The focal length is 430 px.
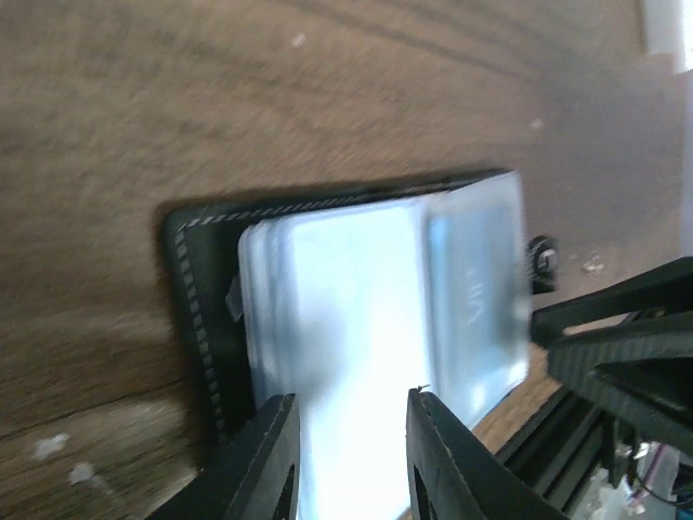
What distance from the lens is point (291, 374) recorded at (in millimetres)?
96

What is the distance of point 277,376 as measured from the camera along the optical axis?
0.10 m

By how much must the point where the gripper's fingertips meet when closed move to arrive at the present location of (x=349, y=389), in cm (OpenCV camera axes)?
(-0.1, -0.2, 1.4)

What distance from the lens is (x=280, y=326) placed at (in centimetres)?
9.5

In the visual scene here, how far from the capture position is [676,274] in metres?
0.17

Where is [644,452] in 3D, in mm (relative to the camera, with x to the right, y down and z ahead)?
(294, 188, 419)

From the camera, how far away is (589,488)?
0.31 meters

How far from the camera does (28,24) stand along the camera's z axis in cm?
6.9

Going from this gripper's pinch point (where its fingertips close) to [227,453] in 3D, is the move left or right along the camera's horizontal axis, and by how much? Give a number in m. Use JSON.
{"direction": "left", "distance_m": 0.020}

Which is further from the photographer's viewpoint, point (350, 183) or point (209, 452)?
point (350, 183)

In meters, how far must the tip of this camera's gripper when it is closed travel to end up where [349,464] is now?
0.02

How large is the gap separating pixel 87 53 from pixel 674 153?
0.61 m

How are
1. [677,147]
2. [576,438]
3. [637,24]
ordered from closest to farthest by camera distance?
[576,438], [637,24], [677,147]

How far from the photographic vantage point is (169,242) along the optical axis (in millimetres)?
86

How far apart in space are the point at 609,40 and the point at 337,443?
32.8cm

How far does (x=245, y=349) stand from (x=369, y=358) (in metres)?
0.03

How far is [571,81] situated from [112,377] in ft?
0.89

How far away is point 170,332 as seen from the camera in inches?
3.48

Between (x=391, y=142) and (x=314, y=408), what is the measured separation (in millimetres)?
84

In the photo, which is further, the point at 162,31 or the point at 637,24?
the point at 637,24

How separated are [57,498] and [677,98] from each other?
2.096ft

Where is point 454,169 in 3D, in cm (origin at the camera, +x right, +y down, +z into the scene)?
(3.9, -3.6, 16.2)

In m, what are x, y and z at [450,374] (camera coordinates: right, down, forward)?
(0.035, 0.039, 0.149)

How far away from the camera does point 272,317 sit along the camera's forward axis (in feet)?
0.31

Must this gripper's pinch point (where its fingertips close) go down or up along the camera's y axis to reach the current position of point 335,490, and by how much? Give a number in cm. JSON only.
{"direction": "down", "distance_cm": 2.3}

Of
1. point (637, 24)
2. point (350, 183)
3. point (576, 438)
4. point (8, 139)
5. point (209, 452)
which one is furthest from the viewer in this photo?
point (637, 24)
